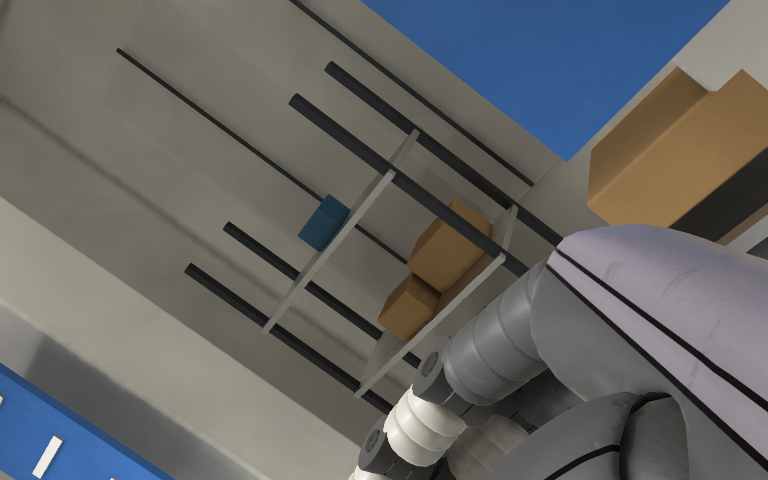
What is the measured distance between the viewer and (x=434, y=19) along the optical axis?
107.0 centimetres

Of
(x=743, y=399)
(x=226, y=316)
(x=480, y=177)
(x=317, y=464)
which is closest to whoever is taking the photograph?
(x=743, y=399)

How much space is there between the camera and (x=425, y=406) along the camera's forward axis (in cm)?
15.6

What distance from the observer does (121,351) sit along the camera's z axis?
1.863m

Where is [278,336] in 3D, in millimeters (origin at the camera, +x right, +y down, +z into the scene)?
(-464, 424, 3056)

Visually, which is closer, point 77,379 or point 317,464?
point 77,379

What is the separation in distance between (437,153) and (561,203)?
0.697 meters

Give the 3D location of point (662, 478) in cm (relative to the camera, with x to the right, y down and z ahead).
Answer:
(2.8, 2.4, 6.9)

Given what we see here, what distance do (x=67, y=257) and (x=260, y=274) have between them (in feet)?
6.266

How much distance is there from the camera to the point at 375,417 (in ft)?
12.249

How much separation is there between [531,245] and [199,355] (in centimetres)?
179.4

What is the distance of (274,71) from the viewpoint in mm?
3164

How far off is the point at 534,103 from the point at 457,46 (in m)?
0.151

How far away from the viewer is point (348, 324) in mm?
3862

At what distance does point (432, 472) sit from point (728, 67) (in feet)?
4.820

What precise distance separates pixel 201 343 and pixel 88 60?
205.2cm

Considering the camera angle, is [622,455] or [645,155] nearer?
[622,455]

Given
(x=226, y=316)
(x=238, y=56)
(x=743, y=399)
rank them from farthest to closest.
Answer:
(x=226, y=316) > (x=238, y=56) > (x=743, y=399)

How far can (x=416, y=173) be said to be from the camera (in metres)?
3.237

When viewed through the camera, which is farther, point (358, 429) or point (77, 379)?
point (358, 429)

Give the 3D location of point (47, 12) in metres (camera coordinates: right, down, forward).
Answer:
(-1.617, -1.093, 3.339)

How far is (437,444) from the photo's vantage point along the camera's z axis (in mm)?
158

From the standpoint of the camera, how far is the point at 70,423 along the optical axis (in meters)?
1.623
